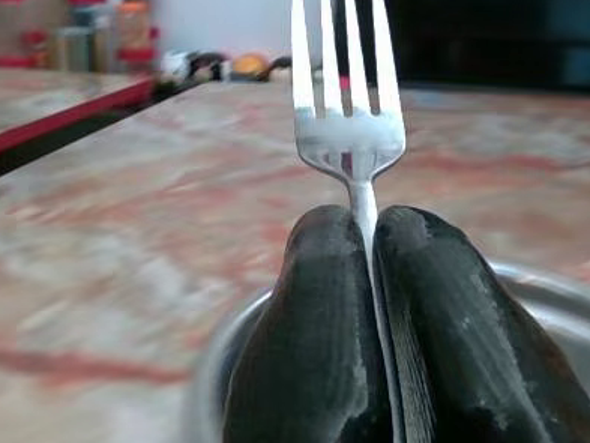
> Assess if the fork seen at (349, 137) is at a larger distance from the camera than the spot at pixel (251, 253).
no
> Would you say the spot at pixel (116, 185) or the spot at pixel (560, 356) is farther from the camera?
spot at pixel (116, 185)
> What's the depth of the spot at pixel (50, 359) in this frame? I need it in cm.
28
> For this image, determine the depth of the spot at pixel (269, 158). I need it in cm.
58
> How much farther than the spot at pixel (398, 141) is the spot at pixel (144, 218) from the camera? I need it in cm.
31
